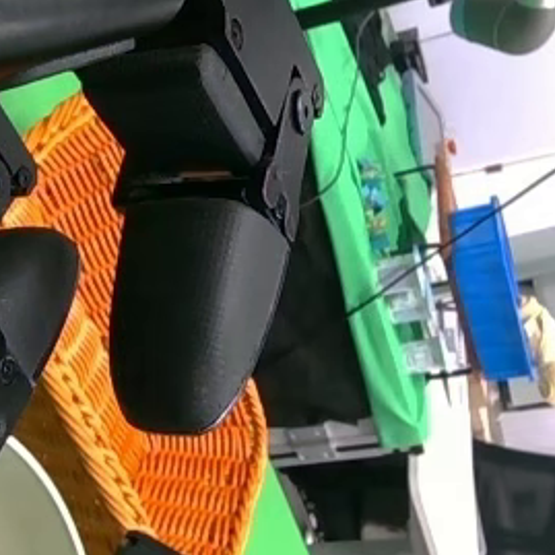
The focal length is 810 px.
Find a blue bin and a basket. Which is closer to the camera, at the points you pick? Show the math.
Blue bin: pixel (483, 256), depth ≈ 116.5 cm
Basket: pixel (184, 490), depth ≈ 55.1 cm
Compare the depths: 55.1 < 116.5
Closer to the camera: basket
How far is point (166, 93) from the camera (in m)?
0.116
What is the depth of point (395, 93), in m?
1.601
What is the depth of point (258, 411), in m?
0.585
